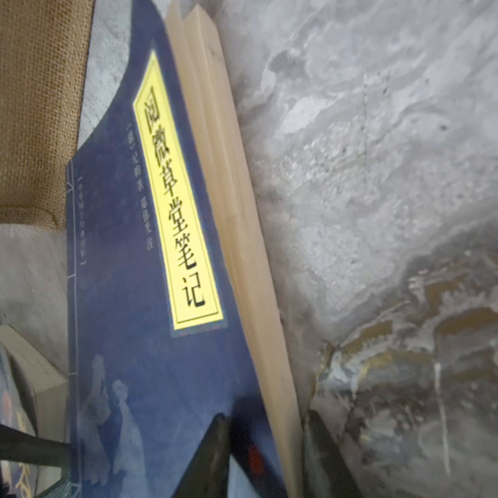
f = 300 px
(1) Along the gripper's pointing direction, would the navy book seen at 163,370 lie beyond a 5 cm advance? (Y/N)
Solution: N.
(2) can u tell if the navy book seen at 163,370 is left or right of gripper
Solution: Left.
